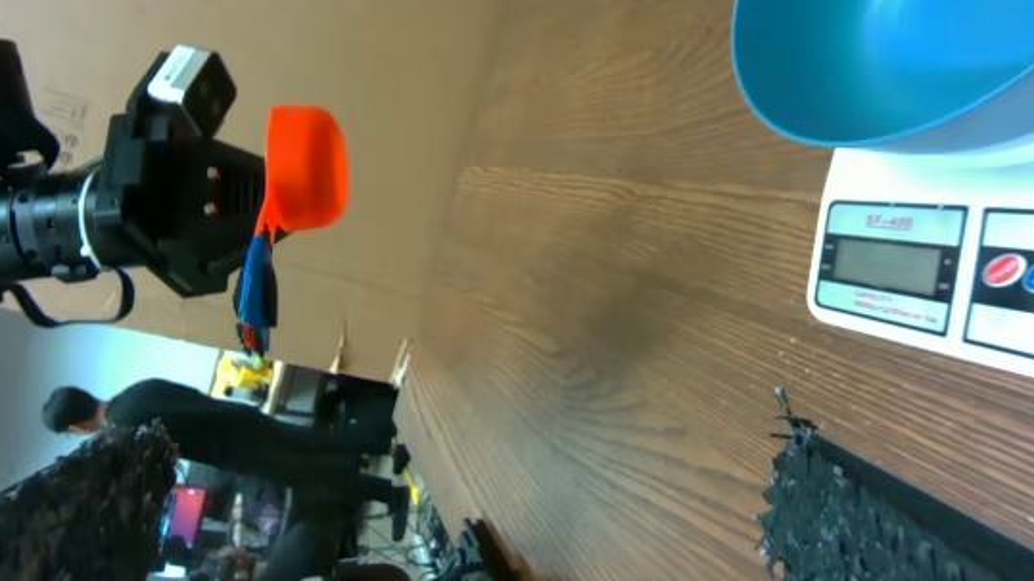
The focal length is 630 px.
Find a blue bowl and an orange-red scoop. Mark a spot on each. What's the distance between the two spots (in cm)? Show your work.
Blue bowl: pixel (916, 2), depth ≈ 28.0 cm
Orange-red scoop: pixel (305, 148), depth ≈ 29.0 cm
Gap in the image plane ≈ 28.7 cm
Depth gap = 29.0 − 28.0 = 1.0 cm
Total distance = √(gap in the image plane² + depth gap²) = √(28.7² + 1.0²) = 28.7 cm
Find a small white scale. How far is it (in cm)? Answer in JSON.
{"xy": [954, 261], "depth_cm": 25.9}
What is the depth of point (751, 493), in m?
0.35
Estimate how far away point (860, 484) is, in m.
0.08
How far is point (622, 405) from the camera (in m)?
0.47
